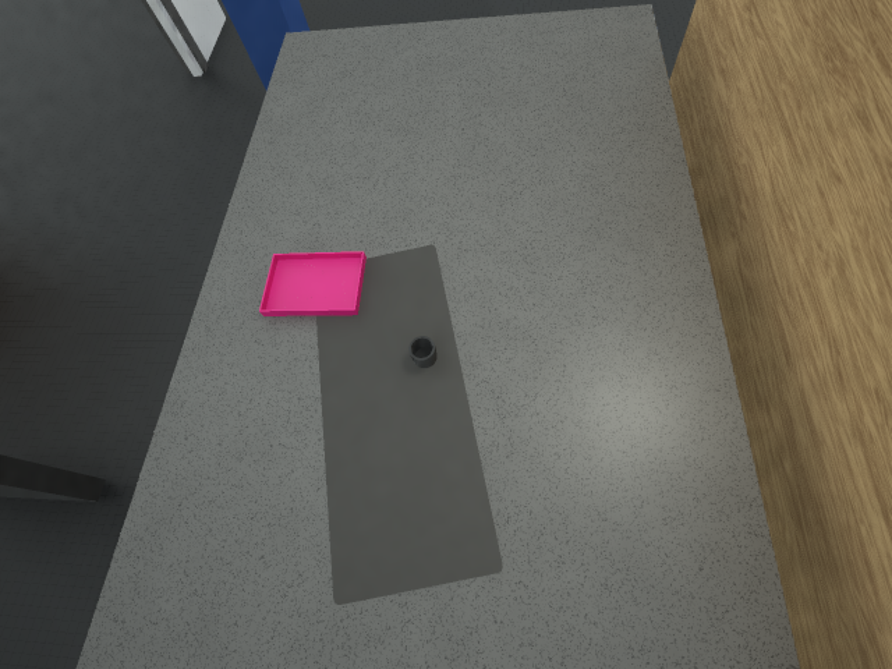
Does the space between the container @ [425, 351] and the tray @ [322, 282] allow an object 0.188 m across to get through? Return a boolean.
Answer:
false
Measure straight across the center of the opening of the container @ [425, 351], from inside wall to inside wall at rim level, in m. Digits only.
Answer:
0.030
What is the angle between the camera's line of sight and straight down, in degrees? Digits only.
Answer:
27
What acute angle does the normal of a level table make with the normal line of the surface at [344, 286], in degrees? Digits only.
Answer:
0
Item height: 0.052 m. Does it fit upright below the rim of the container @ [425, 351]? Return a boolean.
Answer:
false
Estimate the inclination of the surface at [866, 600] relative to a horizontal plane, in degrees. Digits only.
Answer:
90
